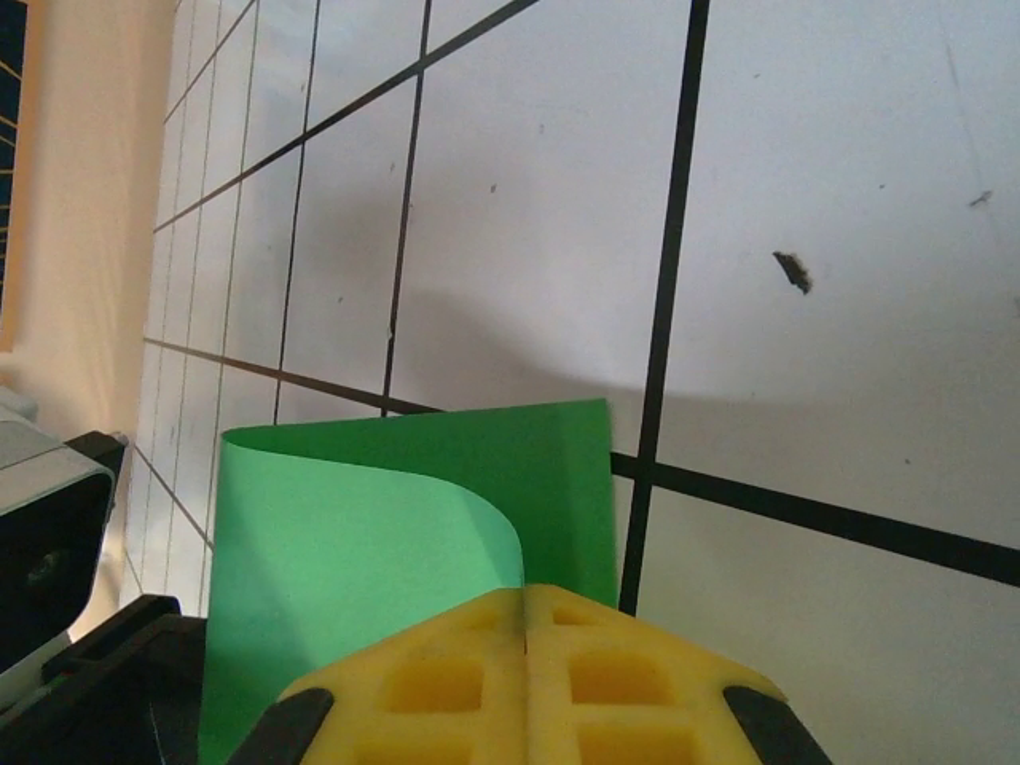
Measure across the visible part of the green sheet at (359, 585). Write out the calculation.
Physical size ≈ 8.1 cm
Edges: (210, 597), (614, 565)
Apparent size = √((614 − 210)² + (597 − 565)²) = 405 px
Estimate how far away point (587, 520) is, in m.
0.114
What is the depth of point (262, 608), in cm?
12.1
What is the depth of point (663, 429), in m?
0.106
